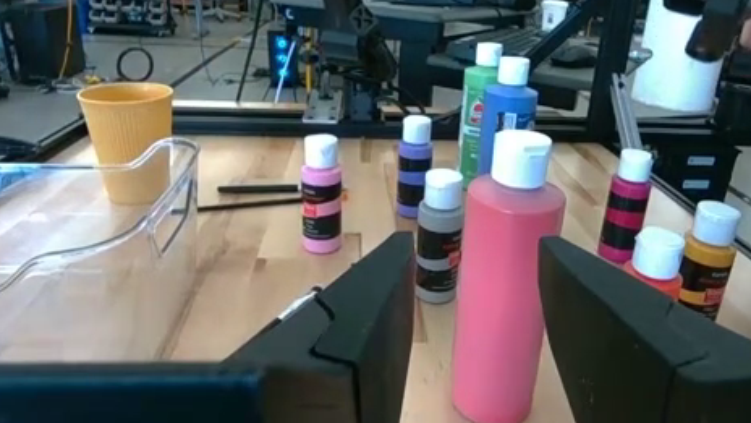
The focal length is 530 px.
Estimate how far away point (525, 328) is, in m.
0.284
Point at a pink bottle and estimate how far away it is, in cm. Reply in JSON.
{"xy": [322, 177], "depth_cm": 43.4}
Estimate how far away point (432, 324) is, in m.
0.379
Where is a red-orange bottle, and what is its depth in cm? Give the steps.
Pixel: (654, 266)
Edges: (635, 248), (679, 268)
Span in the image = sqrt((679 - 635)**2 + (268 - 248)**2) = 48 px
True span ~ 2.8 cm
Distance from the camera = focal length * true span / span in the image = 530 * 2.8 / 48 = 30.9 cm
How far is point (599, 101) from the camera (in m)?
0.774
